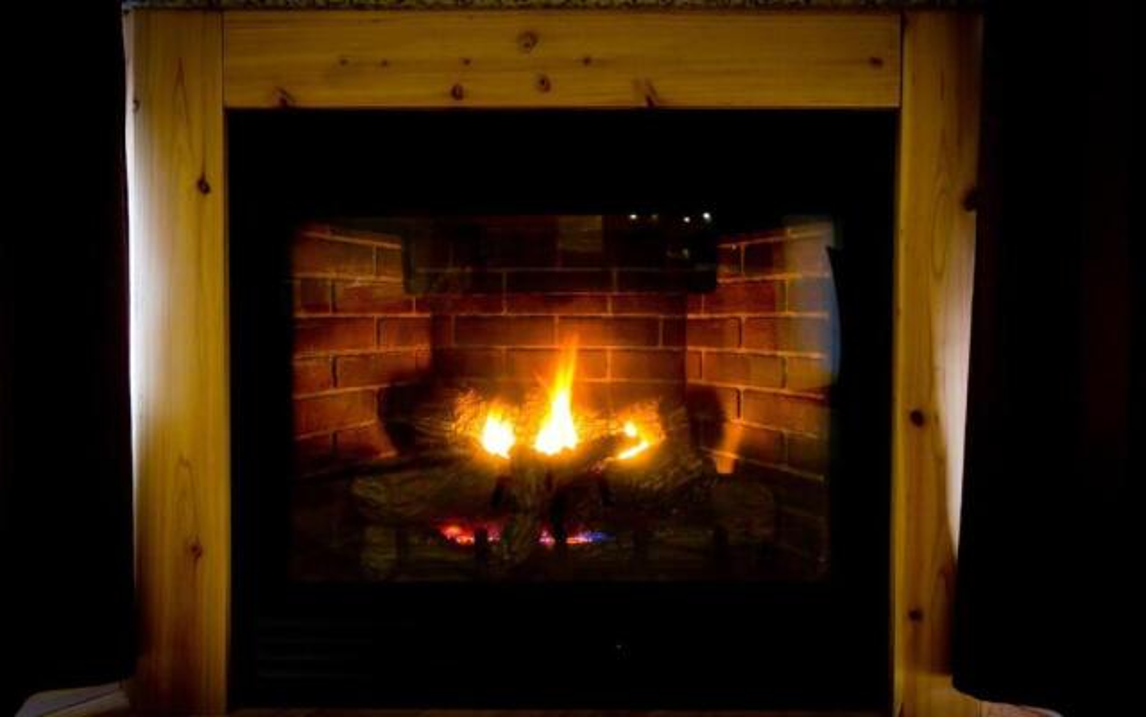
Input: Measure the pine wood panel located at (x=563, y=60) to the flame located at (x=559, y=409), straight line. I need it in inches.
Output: Roughly 20.2 in.
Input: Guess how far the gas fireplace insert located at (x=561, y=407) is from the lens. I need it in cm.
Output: Around 150.5 cm.
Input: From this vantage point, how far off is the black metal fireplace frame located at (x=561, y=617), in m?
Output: 1.398 m or so.
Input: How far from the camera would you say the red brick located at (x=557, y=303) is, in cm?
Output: I'd estimate 149.8 cm.
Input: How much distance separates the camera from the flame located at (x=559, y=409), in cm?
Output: That's 150.4 cm.
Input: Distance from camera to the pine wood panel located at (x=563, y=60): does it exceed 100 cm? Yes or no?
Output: yes
